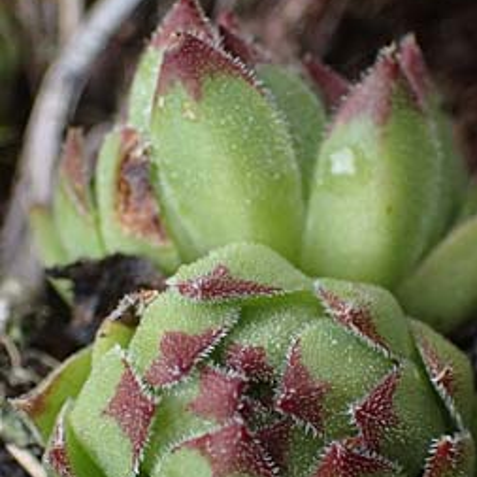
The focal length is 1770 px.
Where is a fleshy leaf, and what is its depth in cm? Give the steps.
Position in the image: (374, 183)
Edges: (357, 279), (394, 51)
Size in pixels = √((394 − 357)² + (279 − 51)²) = 231 px
Real size ≈ 1.2 cm
Distance from the camera = focal length × real size ÷ size in pixels = 1770 × 1.2 ÷ 231 = 9.2 cm
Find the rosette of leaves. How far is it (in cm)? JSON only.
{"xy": [272, 444], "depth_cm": 8.3}
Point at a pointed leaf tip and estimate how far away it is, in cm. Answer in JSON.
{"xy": [197, 66], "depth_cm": 8.9}
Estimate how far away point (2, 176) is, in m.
0.118
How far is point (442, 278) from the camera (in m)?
0.095
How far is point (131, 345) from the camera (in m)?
0.085
